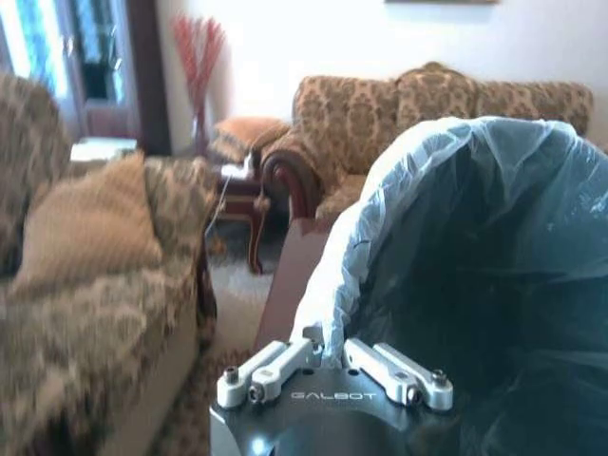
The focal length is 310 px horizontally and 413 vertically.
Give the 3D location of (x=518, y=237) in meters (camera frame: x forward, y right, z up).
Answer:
(0.237, 0.161, -0.004)

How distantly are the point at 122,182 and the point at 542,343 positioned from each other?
1.369m

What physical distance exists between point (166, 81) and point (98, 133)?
24.02 inches

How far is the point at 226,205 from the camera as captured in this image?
189.8 centimetres

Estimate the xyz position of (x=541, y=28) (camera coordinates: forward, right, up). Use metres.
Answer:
(2.203, 1.668, 1.087)

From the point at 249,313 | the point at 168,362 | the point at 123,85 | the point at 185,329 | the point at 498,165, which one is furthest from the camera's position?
the point at 123,85

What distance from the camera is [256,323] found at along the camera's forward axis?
1.623 m

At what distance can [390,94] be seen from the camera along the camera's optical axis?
7.252ft

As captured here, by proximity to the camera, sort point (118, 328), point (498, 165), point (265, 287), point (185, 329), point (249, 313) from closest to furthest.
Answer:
point (498, 165) < point (118, 328) < point (185, 329) < point (249, 313) < point (265, 287)

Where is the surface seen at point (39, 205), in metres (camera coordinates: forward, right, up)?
(1.137, -1.007, 0.071)

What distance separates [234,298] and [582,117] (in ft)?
7.998

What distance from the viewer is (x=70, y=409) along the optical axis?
67.3 cm

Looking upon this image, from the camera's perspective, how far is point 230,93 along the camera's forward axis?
252.2 cm

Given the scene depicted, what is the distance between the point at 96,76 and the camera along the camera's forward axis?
2.282 metres

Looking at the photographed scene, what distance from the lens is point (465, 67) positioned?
231.2 centimetres

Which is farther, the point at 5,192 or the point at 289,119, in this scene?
the point at 289,119

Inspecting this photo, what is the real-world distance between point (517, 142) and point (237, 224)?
6.469ft

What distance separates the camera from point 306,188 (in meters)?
1.774

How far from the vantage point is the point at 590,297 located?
0.221 m

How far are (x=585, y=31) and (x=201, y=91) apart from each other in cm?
281.6

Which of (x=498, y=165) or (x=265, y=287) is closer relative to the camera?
(x=498, y=165)

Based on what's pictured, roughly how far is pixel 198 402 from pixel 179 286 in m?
0.418

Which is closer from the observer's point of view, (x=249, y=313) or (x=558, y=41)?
(x=249, y=313)
